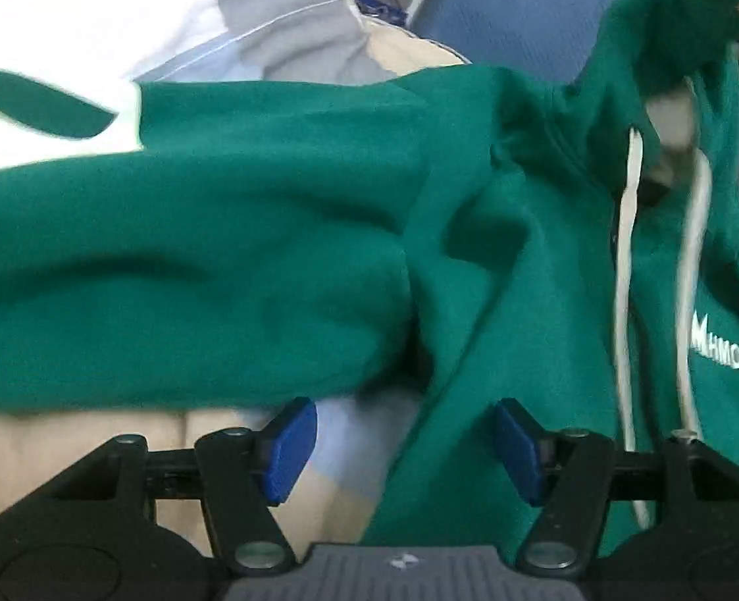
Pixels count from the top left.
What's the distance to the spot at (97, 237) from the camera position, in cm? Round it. Somewhere near 14cm.
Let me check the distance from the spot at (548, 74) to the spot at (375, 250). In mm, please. Around 1066mm.
